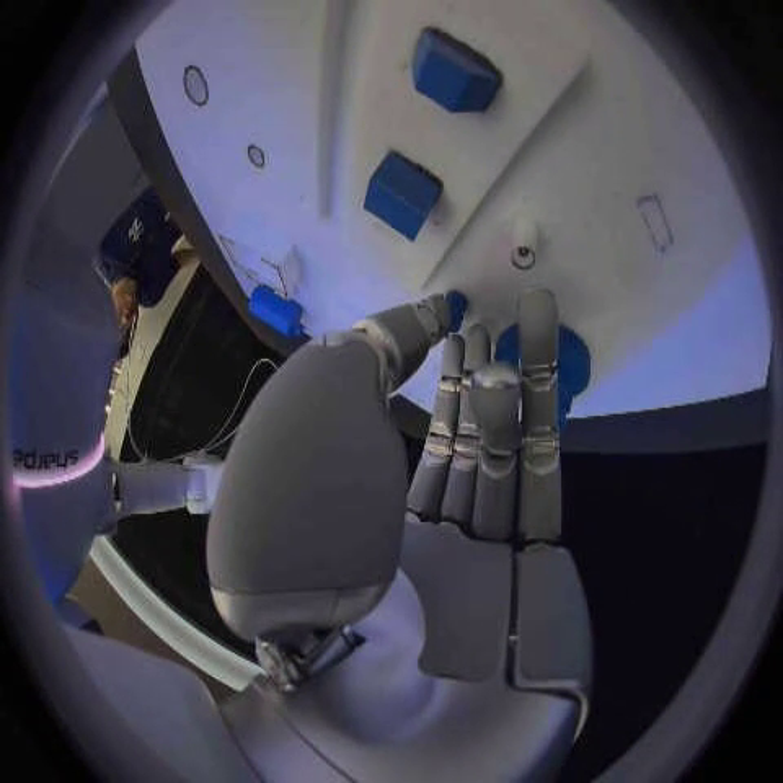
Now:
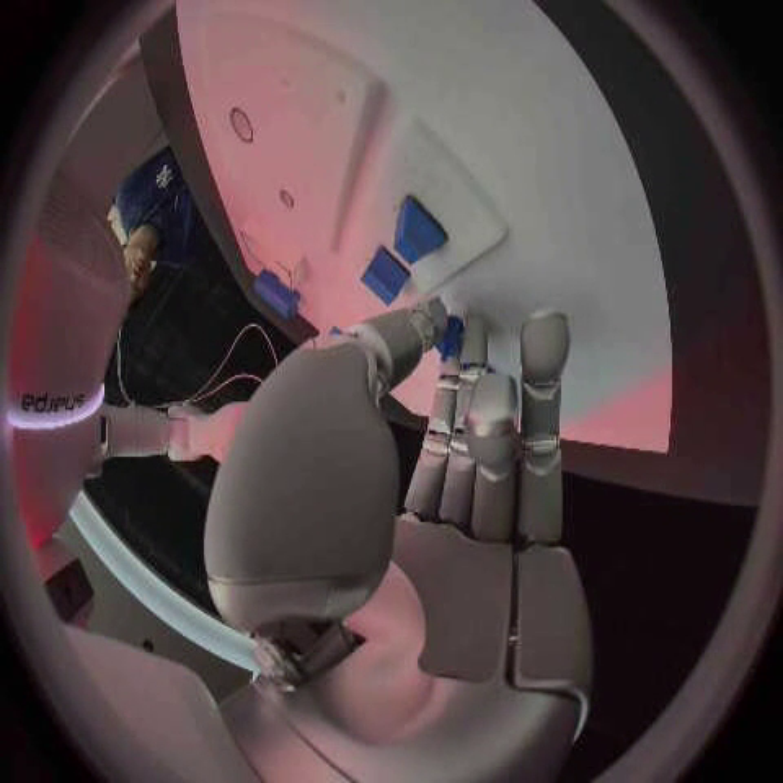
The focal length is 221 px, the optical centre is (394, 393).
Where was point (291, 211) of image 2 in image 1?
[263, 172]
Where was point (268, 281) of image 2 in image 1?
[263, 297]
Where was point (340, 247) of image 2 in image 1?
[332, 203]
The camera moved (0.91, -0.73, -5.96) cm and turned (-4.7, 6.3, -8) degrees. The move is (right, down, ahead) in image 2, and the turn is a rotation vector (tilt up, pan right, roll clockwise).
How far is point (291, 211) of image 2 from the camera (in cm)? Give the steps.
In image 1: (263, 172)
Lens distortion: too large to triangulate
Estimated depth ≈ 13.0 cm
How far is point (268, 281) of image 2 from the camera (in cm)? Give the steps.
In image 1: (263, 297)
Lens distortion: too large to triangulate
Estimated depth ≈ 24.9 cm
